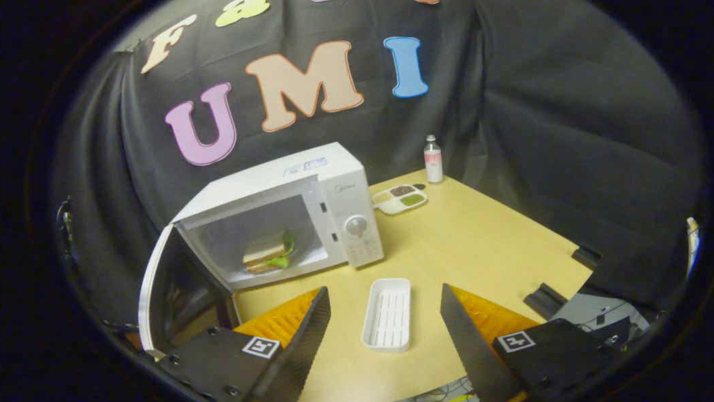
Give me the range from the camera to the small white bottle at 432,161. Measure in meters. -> 0.721 m.
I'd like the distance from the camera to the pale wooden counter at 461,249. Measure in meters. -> 0.448 m.
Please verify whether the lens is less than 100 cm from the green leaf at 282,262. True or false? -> True.
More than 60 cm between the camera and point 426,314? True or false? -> False.
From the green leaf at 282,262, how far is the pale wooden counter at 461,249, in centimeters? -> 40.8 cm.
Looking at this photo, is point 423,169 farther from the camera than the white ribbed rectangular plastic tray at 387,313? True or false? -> True.
